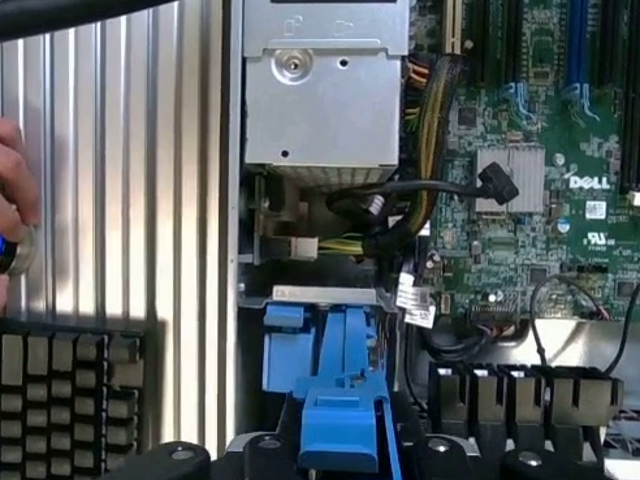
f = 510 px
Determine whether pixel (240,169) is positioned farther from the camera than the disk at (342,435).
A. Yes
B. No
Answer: A.
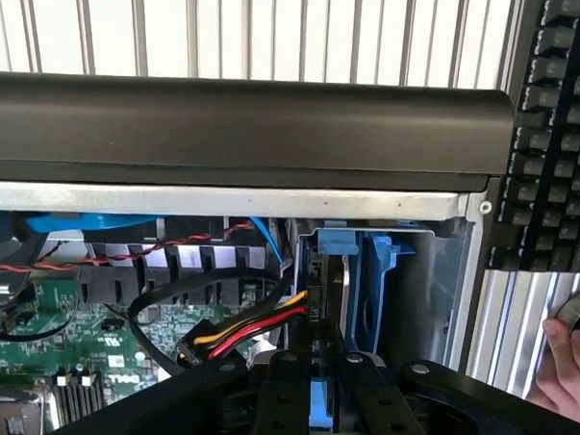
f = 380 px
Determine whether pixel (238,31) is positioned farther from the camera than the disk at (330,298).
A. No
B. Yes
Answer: B.
